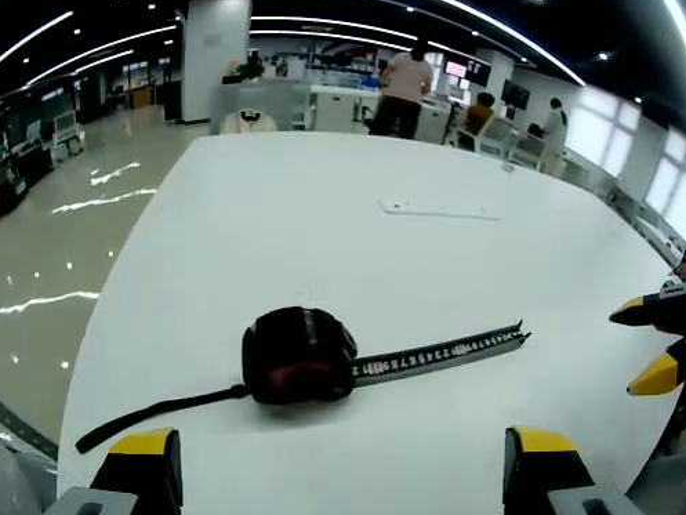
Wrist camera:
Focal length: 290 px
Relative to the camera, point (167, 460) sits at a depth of 6 centimetres.
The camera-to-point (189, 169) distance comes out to 61 centimetres.
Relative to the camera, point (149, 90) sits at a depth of 435 centimetres.
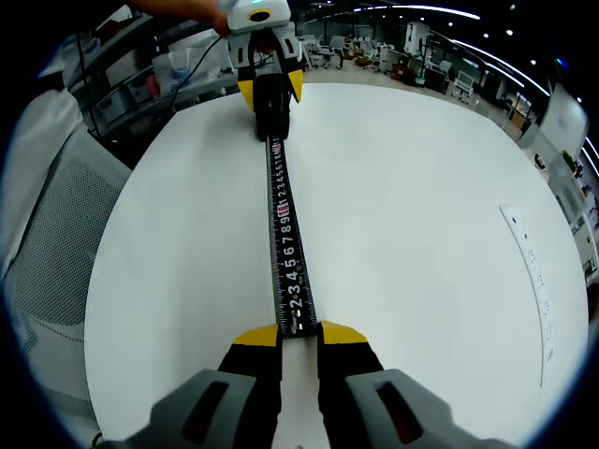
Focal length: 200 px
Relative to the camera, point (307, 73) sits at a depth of 284 centimetres.
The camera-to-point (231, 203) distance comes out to 19 centimetres.
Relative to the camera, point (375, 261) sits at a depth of 15 centimetres.
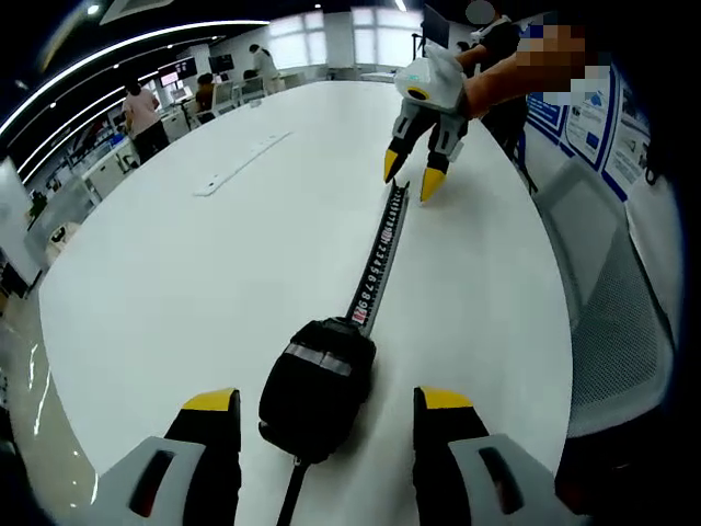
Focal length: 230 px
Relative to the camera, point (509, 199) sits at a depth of 30 centimetres.
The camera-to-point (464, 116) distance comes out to 21 centimetres.
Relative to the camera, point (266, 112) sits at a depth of 66 centimetres.
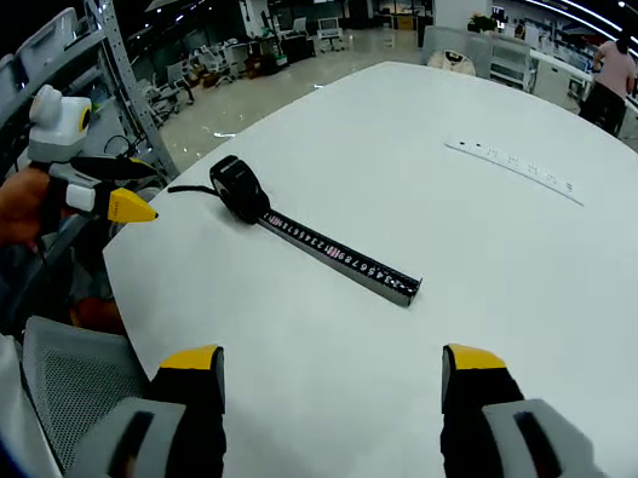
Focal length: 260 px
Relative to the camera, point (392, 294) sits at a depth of 25 centimetres.
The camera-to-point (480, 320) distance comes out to 22 centimetres.
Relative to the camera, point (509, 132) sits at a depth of 42 centimetres.
